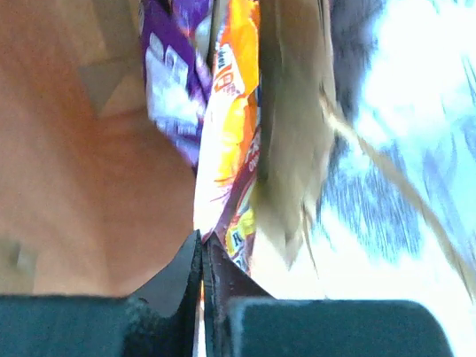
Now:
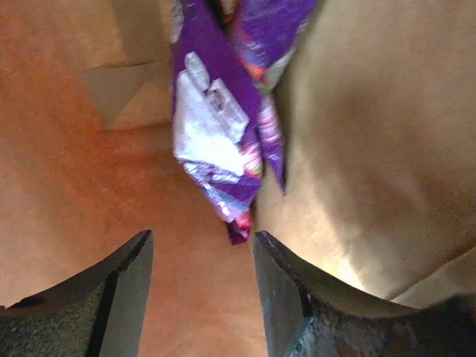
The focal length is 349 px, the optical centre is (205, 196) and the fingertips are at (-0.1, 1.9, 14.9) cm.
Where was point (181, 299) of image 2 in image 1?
[164, 226]
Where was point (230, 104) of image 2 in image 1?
[177, 60]
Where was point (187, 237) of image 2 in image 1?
[167, 186]
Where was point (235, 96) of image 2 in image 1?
[178, 53]
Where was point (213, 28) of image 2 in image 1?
[162, 13]
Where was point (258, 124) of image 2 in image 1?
[195, 68]
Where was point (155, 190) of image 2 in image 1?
[140, 157]
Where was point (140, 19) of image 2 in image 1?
[117, 25]
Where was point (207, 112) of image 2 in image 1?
[165, 72]
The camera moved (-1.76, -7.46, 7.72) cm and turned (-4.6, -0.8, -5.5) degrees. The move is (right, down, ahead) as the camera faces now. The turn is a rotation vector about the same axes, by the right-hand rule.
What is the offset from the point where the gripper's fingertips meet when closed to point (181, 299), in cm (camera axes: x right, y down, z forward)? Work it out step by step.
Same point in image 1: (164, 226)
Lens distortion: small
Without the rotation = (164, 226) rotated by (4.6, 0.8, 5.5) degrees = (168, 194)
Disparity in y = 194 - 299 = -105 px
Pixels from centre = 194 - 196 = -2 px
Depth = (focal length · move down - pixels from centre · move ahead) / disparity = (349 · (-7.46) - (-2) · 7.72) / (-105) = (-2603.54 - (-15.44)) / (-105) = -2588.1 / (-105) = 24.6 cm
Right of the camera = (x - centre x) · depth / focal length = (181 - 205) · 24.6 / 349 = -1.7 cm
Down from the camera = (y - centre y) · depth / focal length = (299 - 196) · 24.6 / 349 = 7.3 cm
From the fingertips = (right, down, depth) - fingertips = (-1.7, 7.3, 24.6) - (-0.1, 1.9, 14.9) = (-1.6, 5.4, 9.7) cm
Between the fingers? no
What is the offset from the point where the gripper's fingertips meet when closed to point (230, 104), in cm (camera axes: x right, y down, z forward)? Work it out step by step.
Same point in image 1: (177, 60)
Lens distortion: small
Without the rotation = (177, 60) rotated by (4.6, 0.8, 5.5) degrees = (196, 25)
Disparity in y = 25 - 104 = -79 px
Pixels from centre = 25 - 196 = -171 px
Depth = (focal length · move down - pixels from centre · move ahead) / disparity = (349 · (-7.46) - (-171) · 7.72) / (-79) = (-2603.54 - (-1320.12)) / (-79) = -1283.42 / (-79) = 16.2 cm
Right of the camera = (x - centre x) · depth / focal length = (230 - 205) · 16.2 / 349 = 1.2 cm
Down from the camera = (y - centre y) · depth / focal length = (104 - 196) · 16.2 / 349 = -4.3 cm
From the fingertips = (right, down, depth) - fingertips = (1.2, -4.3, 16.2) - (-0.1, 1.9, 14.9) = (1.3, -6.2, 1.3) cm
Between the fingers? no
